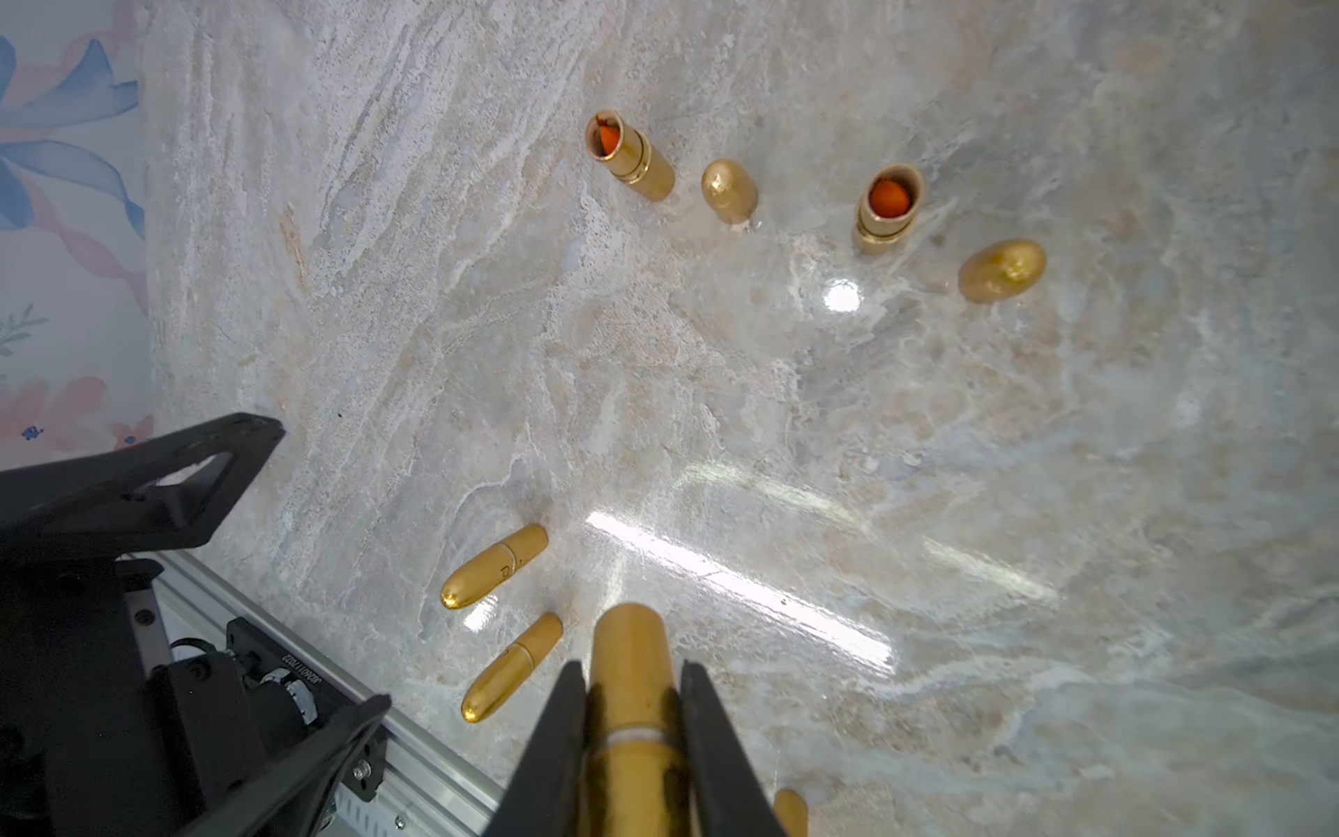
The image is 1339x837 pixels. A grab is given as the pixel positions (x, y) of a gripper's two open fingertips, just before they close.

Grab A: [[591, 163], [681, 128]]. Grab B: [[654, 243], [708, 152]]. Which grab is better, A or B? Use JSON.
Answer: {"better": "A", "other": "slips"}

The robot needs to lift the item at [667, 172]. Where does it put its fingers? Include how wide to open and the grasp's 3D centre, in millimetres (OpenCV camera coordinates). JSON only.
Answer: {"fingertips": [[612, 206], [663, 117]], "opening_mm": 39, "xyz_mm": [-1, -102, 201]}

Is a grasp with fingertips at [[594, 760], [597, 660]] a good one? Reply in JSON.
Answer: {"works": false, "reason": "misses"}

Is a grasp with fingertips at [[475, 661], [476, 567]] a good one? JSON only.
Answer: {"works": false, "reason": "misses"}

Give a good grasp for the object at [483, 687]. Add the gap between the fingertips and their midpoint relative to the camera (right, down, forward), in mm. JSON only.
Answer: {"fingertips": [[487, 639], [534, 701]], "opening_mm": 40, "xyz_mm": [-71, 128, 256]}

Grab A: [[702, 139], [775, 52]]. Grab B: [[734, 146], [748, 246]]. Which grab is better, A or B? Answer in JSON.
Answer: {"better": "B", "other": "misses"}

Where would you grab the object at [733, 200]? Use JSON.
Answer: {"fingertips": [[701, 236], [773, 160]]}

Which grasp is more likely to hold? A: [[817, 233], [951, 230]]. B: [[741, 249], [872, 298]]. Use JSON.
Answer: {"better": "A", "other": "misses"}

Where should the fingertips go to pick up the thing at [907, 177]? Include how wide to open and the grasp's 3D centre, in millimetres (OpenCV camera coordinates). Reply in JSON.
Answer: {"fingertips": [[831, 204], [940, 232]], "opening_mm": 38, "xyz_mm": [88, -68, 168]}

